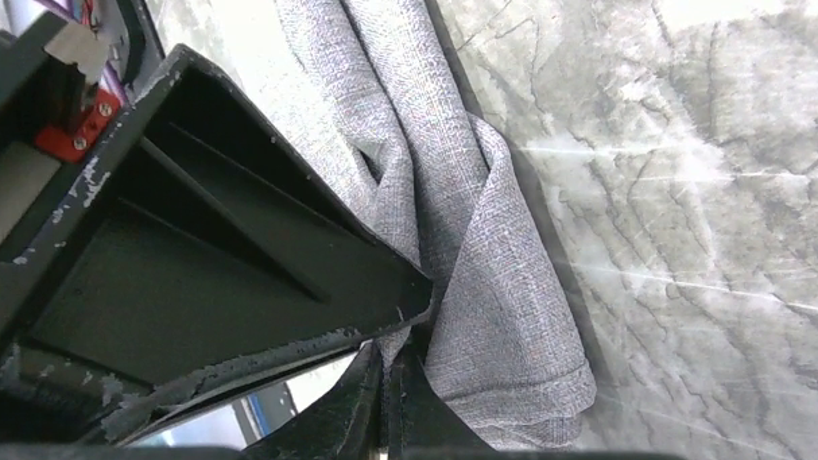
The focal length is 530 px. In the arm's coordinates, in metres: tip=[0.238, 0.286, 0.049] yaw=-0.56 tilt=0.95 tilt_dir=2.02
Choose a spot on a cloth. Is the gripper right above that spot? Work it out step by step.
Cloth: at (429, 180)
Where the gripper would land: (428, 339)
Offset right in the picture ≈ -0.008 m
Offset up in the picture ≈ 0.046 m
Picture right, in the arm's axes = (cos(yaw), sin(yaw)) = (cos(-0.56), sin(-0.56)) = (0.847, -0.531)
Picture up, in the arm's axes = (-sin(yaw), cos(yaw)) = (0.531, 0.847)
Move = offset right * picture right + offset up * picture up = -0.008 * (0.847, -0.531) + 0.046 * (0.531, 0.847) = (0.018, 0.043) m
Goal = tip + move = (0.238, 0.286) + (0.018, 0.043) = (0.256, 0.329) m
Distance to move = sqrt(0.018^2 + 0.043^2) = 0.047 m
Lined up (within 0.02 m)? 0.047 >= 0.02, so no
